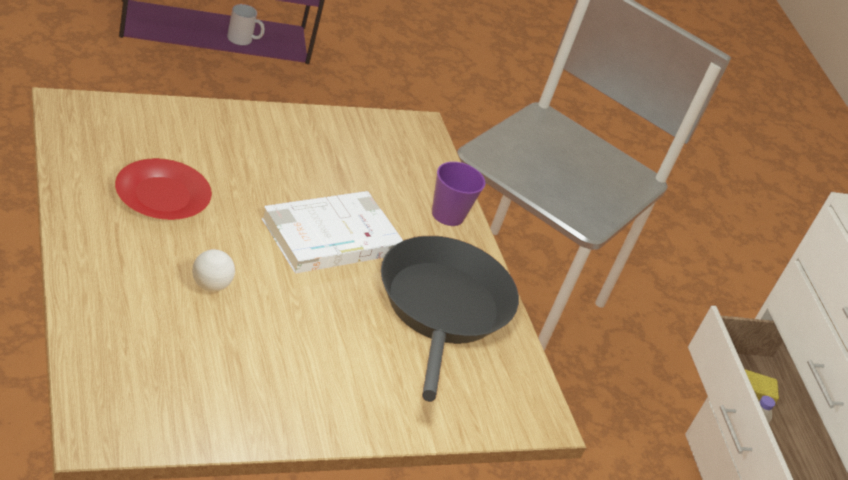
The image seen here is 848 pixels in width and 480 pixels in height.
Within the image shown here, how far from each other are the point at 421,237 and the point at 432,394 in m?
0.39

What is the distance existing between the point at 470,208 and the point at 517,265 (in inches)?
52.34

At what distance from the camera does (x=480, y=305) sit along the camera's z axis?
210.3 cm

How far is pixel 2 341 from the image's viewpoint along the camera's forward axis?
2.85 meters

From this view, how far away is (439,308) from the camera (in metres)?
2.07

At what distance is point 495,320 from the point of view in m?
2.08

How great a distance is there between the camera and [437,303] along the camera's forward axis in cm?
207.8

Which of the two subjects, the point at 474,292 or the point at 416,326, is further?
the point at 474,292

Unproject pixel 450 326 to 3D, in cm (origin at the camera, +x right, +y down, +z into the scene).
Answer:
(4.4, 14.3, 204.3)

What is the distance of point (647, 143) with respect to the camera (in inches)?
166.59

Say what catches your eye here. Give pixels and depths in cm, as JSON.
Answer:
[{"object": "ball", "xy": [213, 270], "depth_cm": 192.0}, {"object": "book", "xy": [330, 231], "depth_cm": 210.7}]

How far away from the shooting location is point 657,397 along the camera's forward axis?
328.1 cm

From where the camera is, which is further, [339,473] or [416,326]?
[339,473]

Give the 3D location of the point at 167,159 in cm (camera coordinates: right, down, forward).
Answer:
(-44.8, -14.1, 215.8)

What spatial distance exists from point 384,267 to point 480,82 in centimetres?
228.0

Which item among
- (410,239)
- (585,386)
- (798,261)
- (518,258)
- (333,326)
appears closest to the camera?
(333,326)

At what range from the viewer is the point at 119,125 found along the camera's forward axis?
7.287 ft

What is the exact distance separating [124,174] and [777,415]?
62.63 inches
